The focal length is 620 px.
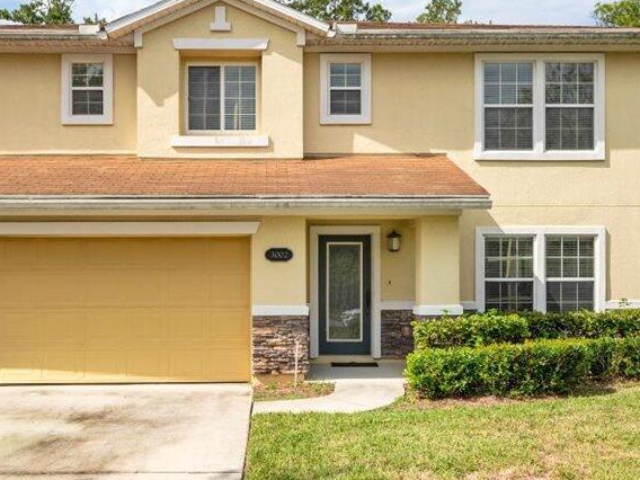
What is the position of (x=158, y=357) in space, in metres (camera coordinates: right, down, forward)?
(-2.60, 1.87, 9.68)

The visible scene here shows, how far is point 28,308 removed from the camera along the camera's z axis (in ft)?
31.3

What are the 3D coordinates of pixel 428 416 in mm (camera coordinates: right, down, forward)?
(1238, 2056, 7354)

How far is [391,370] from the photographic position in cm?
1040

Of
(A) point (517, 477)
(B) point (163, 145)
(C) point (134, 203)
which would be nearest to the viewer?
(A) point (517, 477)

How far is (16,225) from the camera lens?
9257 mm

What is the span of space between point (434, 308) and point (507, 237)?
243 cm

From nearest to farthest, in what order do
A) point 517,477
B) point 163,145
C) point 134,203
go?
point 517,477 < point 134,203 < point 163,145

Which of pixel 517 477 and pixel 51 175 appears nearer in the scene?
pixel 517 477

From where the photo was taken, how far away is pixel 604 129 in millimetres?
11600

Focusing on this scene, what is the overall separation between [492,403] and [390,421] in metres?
1.65

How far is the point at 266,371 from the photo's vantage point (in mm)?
9462

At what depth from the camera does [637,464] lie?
5653 mm

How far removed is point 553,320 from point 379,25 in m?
6.64

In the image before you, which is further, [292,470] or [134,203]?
[134,203]

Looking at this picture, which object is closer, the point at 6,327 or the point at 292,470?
the point at 292,470

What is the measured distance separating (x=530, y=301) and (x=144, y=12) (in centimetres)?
856

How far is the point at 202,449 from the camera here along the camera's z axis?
6.38 metres

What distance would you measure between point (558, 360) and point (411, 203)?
2.93 metres

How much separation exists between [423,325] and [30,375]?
616 cm

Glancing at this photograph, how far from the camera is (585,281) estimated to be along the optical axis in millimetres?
11466

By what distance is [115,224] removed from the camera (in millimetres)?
9385

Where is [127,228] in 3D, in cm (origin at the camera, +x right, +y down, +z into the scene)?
(-302, -19, 941)
